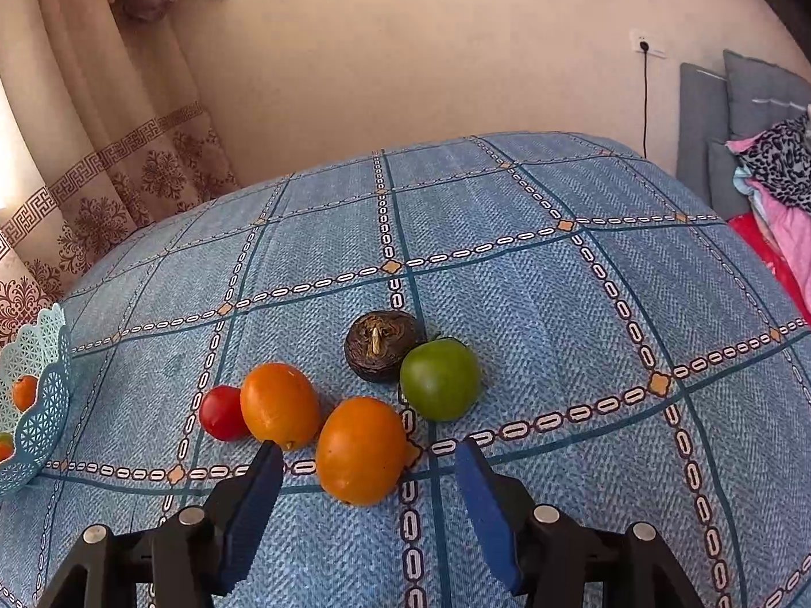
Suppose the round orange fruit at (281,410) is rotated so it points at the green fruit at (440,373). Does it then point left or right in the camera's view?
[A] left
[B] right
B
In a copy of this image mirrored left-to-right, is the round orange fruit at (281,410) to the right or left of the green fruit at (440,373)?
[A] right
[B] left
A
